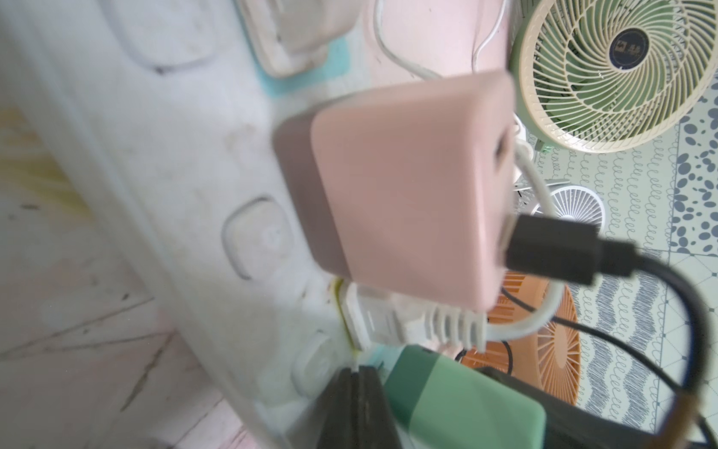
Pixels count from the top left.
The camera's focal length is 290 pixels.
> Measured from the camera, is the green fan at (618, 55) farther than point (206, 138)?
Yes
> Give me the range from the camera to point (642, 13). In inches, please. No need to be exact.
14 inches from the camera.
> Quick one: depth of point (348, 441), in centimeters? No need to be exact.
Roughly 7 centimeters from the viewpoint.
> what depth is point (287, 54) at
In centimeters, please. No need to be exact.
Close to 6 centimeters.
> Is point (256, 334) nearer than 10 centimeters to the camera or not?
Yes
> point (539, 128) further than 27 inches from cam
No
